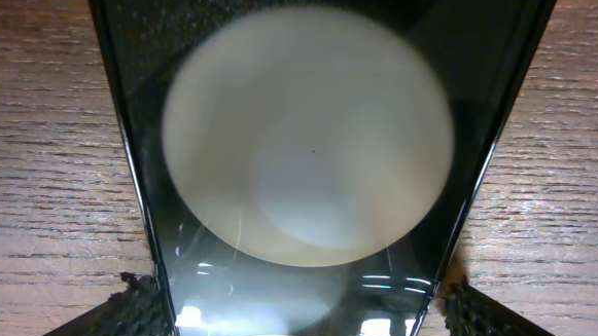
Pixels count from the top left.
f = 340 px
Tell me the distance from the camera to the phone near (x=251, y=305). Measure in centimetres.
~9.2 centimetres
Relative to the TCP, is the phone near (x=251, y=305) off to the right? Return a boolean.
false
